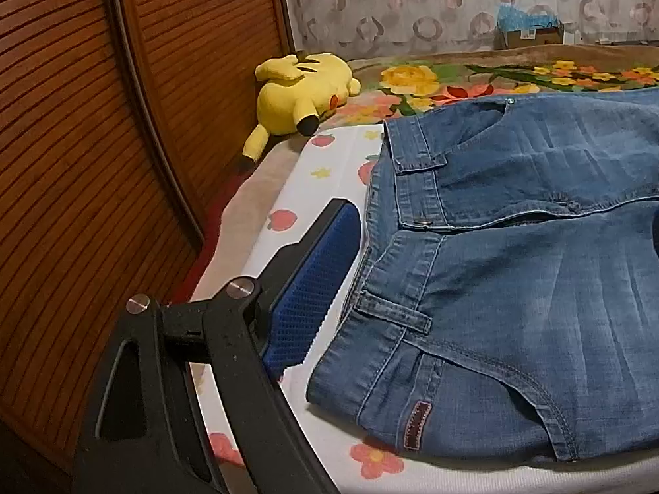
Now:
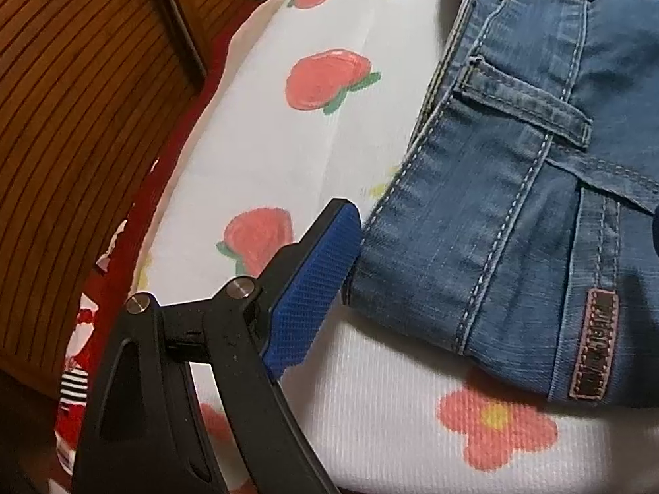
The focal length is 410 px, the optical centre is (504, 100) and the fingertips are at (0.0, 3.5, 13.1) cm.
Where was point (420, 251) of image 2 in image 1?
[339, 379]
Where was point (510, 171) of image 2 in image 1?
[383, 345]
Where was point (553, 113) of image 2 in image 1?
[406, 317]
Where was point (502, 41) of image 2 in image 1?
[378, 280]
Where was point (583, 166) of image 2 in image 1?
[423, 343]
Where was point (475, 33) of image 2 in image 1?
[367, 272]
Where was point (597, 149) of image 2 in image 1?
[434, 333]
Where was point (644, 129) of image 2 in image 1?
[468, 319]
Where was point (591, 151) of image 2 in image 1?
[430, 334]
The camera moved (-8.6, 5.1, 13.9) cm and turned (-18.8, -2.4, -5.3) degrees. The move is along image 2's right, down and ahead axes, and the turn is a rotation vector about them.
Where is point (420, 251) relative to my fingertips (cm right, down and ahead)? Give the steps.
In image 1: (339, 379)
Lens distortion: too large to triangulate
Estimated depth: about 12.1 cm
Right of the camera: about -2.7 cm
Down from the camera: about 4.8 cm
Offset = (right, down, depth) - fingertips = (-2.7, 4.8, 12.1) - (0.0, 3.5, 13.1) = (-2.7, 1.3, -1.0) cm
Would closing now pinch that exact spot? maybe
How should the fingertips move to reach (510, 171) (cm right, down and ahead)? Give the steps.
In image 1: (383, 345)
Lens distortion: too large to triangulate
Estimated depth: about 14.5 cm
Right of the camera = (x - centre x) * depth / focal length = (510 - 504) * 14.5 / 410 = 0.2 cm
Down from the camera = (y - centre y) * depth / focal length = (171 - 100) * 14.5 / 410 = 2.5 cm
Offset = (right, down, depth) - fingertips = (0.2, 2.5, 14.5) - (0.0, 3.5, 13.1) = (0.2, -1.0, 1.4) cm
Would closing now pinch that exact spot? no
